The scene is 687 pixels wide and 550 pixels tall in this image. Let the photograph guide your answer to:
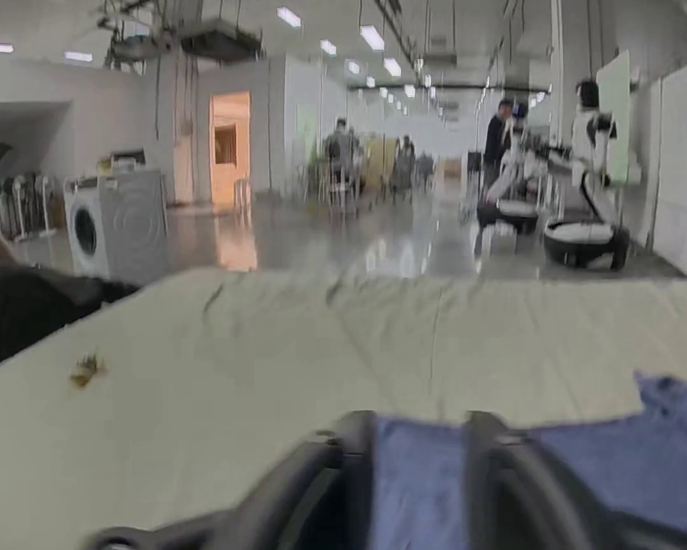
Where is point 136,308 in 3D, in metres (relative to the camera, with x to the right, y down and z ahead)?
(-0.575, 0.094, 0.914)

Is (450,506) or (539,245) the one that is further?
(539,245)

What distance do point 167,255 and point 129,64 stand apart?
6200mm

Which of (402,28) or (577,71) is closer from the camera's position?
(577,71)

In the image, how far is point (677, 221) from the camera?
215.7cm

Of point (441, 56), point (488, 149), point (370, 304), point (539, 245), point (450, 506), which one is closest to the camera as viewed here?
point (450, 506)

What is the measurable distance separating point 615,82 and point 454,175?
3.94m

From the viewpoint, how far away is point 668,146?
2.23 meters

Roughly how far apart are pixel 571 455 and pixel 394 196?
6.66 meters

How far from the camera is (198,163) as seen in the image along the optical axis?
24.202ft

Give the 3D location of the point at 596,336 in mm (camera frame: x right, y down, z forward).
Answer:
(511, 136, 615)

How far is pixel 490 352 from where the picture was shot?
0.62 metres

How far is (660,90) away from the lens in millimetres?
2229

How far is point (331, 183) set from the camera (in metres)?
5.98

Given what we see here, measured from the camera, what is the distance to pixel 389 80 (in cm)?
704.4

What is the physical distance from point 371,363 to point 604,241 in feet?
8.67

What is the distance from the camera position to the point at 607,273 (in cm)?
231.9

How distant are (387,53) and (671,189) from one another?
6.45 metres

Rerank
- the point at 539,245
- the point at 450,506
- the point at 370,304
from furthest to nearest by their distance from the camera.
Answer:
1. the point at 539,245
2. the point at 370,304
3. the point at 450,506

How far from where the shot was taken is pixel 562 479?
0.06 meters

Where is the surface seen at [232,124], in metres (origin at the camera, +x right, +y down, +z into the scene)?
(-2.482, -3.133, 7.196)

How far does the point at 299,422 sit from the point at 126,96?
817.6 cm

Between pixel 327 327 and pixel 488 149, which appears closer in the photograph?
pixel 327 327
